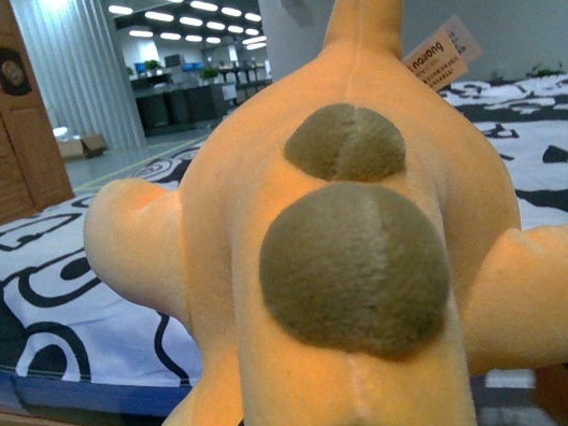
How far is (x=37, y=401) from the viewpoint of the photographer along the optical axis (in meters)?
0.346

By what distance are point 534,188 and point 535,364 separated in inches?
12.70

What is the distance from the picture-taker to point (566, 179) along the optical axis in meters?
0.398

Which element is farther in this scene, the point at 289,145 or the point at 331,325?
the point at 289,145

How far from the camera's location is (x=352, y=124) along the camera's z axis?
0.067 metres

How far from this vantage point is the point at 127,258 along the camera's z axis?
12.8 centimetres

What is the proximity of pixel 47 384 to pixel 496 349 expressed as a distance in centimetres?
32.2

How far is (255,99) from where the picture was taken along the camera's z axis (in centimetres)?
13.4

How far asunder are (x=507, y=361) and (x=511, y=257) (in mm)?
29

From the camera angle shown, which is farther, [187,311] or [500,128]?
[500,128]

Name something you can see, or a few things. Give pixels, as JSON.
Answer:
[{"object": "paper tag", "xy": [442, 56]}]

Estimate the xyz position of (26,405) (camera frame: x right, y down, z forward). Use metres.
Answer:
(-0.218, 0.163, 0.358)

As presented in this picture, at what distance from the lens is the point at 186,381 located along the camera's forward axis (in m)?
0.283

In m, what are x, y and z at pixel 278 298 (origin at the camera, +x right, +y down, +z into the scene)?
(-0.001, 0.011, 0.055)

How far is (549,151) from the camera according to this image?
0.493 metres

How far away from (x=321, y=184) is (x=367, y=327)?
0.023m

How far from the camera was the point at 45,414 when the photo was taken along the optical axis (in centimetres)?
36.3

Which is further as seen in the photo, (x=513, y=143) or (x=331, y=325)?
(x=513, y=143)
